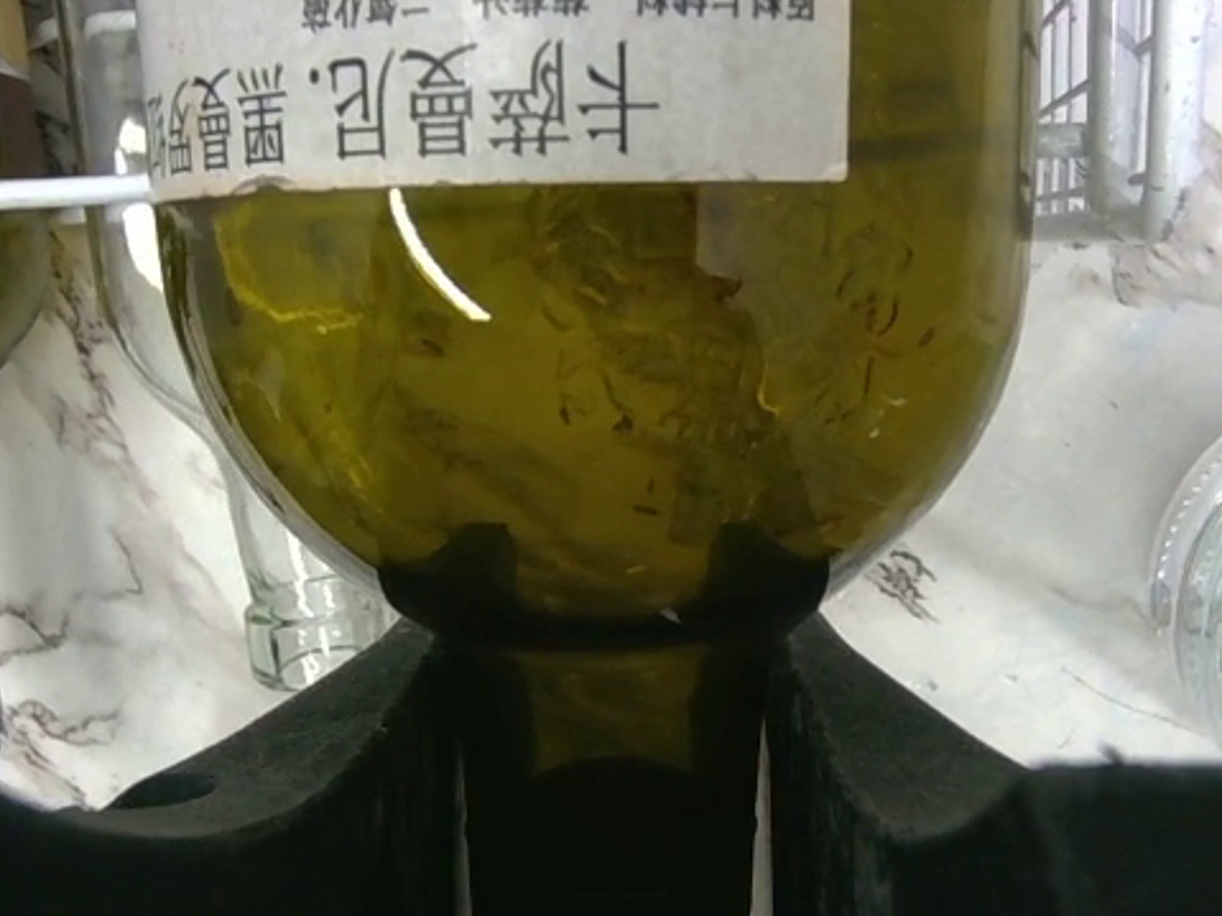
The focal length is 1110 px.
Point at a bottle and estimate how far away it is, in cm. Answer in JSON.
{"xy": [585, 146], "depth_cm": 8.1}
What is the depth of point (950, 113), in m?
0.089
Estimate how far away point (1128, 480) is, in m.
0.241
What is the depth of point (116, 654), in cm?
28.2
